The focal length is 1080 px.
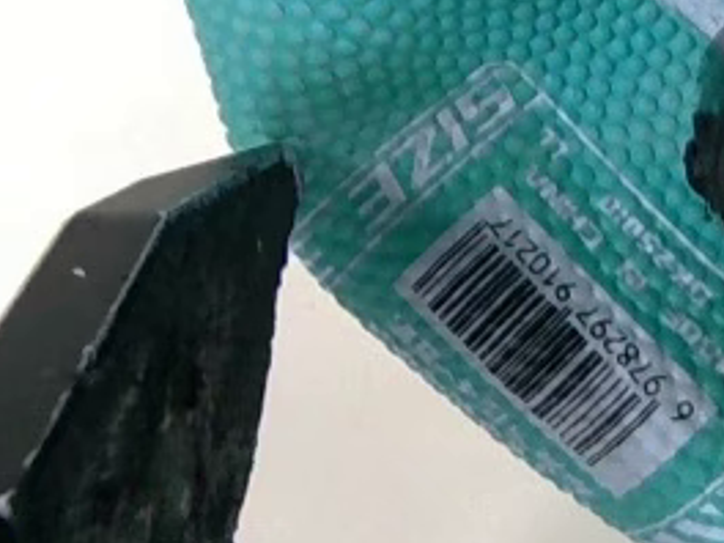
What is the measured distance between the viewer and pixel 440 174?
103 millimetres

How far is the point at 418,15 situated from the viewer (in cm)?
9.4

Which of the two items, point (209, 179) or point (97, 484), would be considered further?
point (209, 179)

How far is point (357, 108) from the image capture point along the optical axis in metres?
0.101

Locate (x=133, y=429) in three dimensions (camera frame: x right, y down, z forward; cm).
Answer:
(-1.4, 0.9, 7.2)

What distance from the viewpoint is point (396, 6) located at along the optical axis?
0.308 ft

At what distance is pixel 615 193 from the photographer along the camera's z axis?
10.1 centimetres

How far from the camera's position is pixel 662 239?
0.334 feet

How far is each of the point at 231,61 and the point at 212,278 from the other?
0.026m

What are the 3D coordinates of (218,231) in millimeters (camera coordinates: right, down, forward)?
(-11, -3, 90)

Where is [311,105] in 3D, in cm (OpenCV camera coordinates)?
(-0.5, -1.6, 10.2)

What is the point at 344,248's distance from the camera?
0.360 ft

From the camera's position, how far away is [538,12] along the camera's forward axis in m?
0.094

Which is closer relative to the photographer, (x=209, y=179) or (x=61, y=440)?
(x=61, y=440)

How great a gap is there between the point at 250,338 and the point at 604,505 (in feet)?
0.141

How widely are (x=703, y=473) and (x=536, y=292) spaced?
0.025m

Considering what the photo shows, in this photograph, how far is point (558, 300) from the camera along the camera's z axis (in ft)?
0.348

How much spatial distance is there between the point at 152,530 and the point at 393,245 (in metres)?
0.041

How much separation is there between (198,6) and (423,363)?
42 mm
